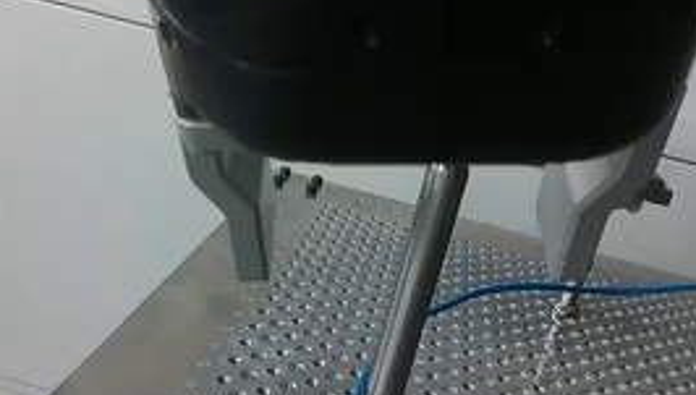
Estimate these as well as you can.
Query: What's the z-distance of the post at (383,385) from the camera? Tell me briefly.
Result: The post at (383,385) sits about 236 mm away.
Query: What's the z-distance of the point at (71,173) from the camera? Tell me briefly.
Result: The point at (71,173) sits about 1239 mm away.
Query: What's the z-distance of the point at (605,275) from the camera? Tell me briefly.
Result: The point at (605,275) sits about 656 mm away.
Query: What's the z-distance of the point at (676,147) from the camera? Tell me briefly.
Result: The point at (676,147) sits about 1121 mm away.
